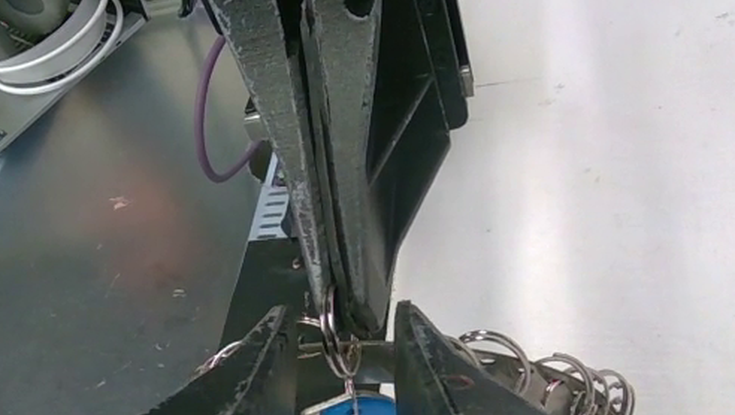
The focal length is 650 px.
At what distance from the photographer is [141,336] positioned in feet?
1.633

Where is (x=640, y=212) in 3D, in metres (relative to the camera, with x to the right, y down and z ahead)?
(0.186, 0.004, 0.444)

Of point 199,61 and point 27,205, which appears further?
point 199,61

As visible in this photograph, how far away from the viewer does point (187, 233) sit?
552mm

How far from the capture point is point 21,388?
49.8cm

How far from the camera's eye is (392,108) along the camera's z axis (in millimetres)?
183

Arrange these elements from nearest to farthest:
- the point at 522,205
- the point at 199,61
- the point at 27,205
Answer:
the point at 522,205
the point at 27,205
the point at 199,61

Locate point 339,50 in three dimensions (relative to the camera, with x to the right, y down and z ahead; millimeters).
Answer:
(-7, -38, 158)

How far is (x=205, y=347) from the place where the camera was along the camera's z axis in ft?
1.555

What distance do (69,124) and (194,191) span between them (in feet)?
0.730

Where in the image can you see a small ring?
(336, 345)

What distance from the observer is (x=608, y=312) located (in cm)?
40.6

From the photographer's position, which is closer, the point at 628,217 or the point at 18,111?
the point at 628,217

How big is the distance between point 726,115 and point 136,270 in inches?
18.79

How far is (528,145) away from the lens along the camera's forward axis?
1.667 feet

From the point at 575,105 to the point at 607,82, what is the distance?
33 millimetres

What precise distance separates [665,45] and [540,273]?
23.8 centimetres

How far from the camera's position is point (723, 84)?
0.494 meters
